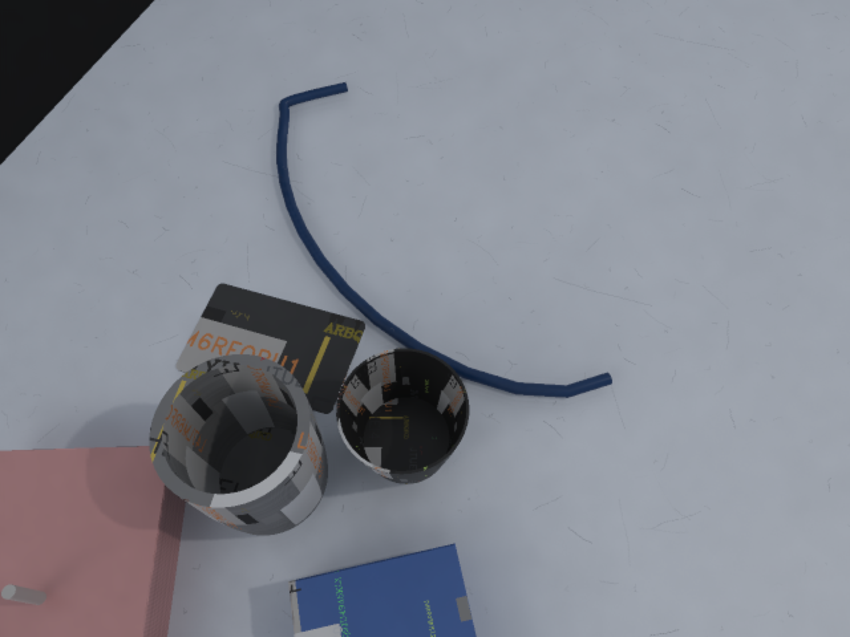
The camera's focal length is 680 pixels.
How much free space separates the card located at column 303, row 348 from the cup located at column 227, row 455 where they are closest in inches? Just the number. 0.3
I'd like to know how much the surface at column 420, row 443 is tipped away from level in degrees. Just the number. 0
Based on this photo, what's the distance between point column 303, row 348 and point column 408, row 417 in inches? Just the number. 2.7
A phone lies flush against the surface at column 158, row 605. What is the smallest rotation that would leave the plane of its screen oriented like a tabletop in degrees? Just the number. 90
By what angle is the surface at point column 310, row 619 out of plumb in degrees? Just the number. 90
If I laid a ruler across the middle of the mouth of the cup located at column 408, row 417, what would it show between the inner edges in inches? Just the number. 2.1
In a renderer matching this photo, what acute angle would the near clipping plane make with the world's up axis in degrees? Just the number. 62
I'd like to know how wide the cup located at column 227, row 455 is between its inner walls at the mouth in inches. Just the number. 2.0
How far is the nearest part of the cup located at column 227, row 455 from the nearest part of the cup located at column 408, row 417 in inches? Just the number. 0.3
